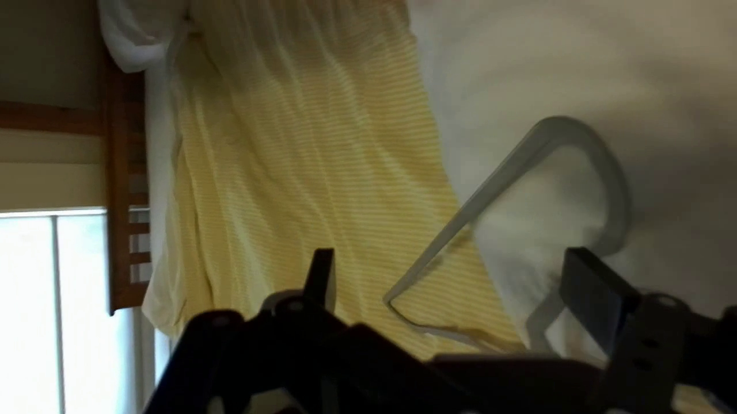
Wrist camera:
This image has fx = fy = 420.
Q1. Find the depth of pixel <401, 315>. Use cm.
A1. 46.1 centimetres

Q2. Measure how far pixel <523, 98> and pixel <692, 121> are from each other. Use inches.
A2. 3.3 inches

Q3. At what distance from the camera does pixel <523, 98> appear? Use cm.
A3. 24.9 centimetres

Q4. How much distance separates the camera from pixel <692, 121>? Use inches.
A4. 7.5 inches

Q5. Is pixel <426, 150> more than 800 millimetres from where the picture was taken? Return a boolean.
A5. false

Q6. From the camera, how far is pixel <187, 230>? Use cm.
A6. 91.7 centimetres

